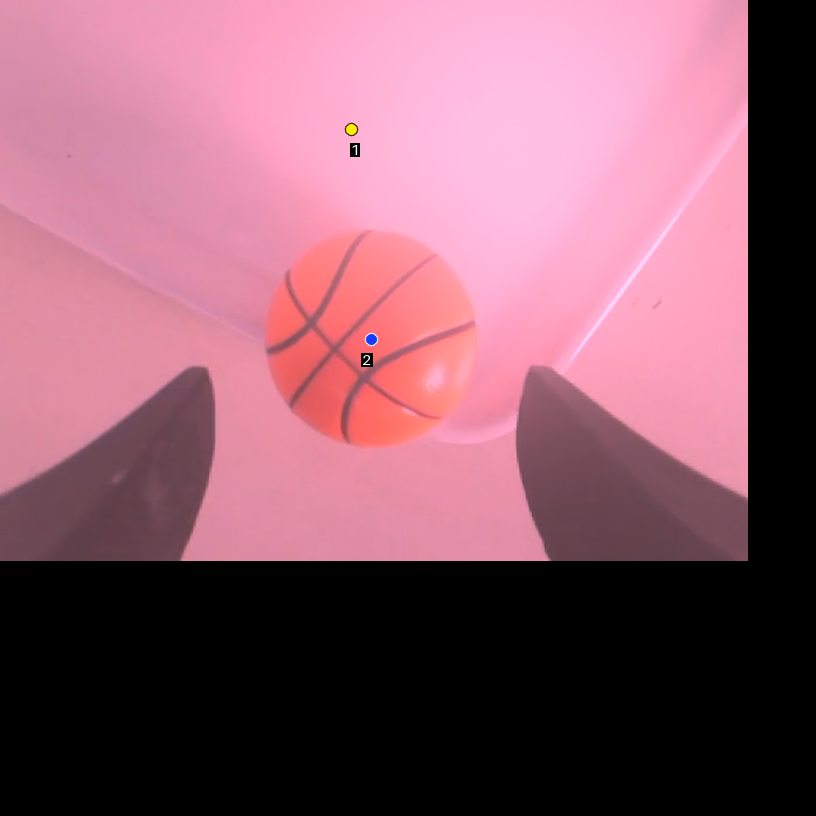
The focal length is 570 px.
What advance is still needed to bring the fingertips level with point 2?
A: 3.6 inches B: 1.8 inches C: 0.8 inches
C

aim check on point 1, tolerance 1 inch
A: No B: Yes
A

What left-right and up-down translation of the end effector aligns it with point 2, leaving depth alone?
0.0 inches to the right / 0.2 inches up

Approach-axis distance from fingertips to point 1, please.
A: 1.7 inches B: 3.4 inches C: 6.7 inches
B

